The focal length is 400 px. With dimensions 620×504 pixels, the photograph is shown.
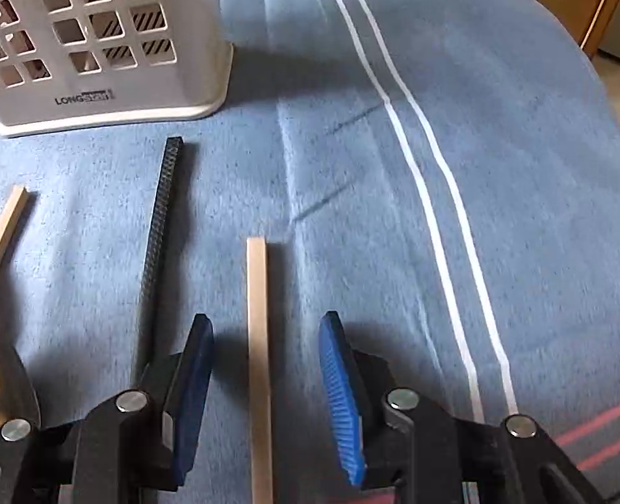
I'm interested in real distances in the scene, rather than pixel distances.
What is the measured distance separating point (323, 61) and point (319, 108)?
1.41 inches

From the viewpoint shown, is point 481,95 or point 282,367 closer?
point 282,367

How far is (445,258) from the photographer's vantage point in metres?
0.145

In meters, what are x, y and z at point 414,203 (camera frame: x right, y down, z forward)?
(0.042, -0.019, 0.155)

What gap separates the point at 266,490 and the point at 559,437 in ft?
0.342

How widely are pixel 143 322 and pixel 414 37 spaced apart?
7.96 inches

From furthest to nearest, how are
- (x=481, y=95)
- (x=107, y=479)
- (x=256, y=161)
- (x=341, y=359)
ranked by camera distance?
1. (x=481, y=95)
2. (x=256, y=161)
3. (x=341, y=359)
4. (x=107, y=479)

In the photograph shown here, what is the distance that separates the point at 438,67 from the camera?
19.1 centimetres

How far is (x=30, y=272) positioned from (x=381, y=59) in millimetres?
197

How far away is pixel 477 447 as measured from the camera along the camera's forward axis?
0.244 feet

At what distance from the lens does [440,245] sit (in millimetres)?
148

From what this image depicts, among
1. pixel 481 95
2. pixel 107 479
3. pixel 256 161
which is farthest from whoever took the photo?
pixel 481 95

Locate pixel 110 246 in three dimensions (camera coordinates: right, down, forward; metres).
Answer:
(-0.077, -0.001, 0.142)

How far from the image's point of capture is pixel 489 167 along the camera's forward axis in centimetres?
16.4

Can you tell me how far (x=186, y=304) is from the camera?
5.26 inches

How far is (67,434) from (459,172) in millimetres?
167

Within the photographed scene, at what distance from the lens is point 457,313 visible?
13.6 cm

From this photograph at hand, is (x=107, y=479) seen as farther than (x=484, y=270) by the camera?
No

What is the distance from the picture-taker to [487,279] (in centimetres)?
14.2

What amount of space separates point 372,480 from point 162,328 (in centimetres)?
8.9

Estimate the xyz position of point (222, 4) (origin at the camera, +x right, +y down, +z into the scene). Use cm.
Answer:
(-5.3, -15.7, 21.6)

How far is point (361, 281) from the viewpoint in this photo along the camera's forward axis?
14.0 cm

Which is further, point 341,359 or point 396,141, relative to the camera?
point 396,141
